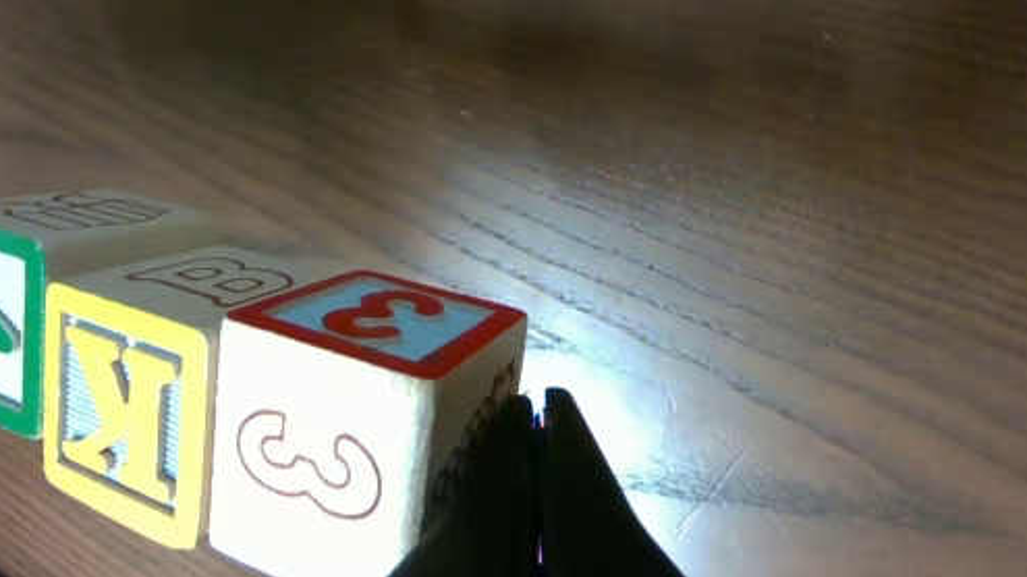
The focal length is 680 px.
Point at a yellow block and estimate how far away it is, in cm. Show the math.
Position in the image: (115, 337)
Edge pixels: (124, 524), (130, 309)
Apparent size = √((130 - 124)² + (524 - 309)²) = 215 px
Real size ≈ 3.0 cm
Distance = focal length × real size / apparent size = 680 × 3.0 / 215 = 9.5 cm
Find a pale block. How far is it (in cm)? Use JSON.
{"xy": [372, 360], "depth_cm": 7.7}
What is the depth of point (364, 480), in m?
0.076
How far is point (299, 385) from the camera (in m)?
0.079
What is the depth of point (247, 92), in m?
0.230
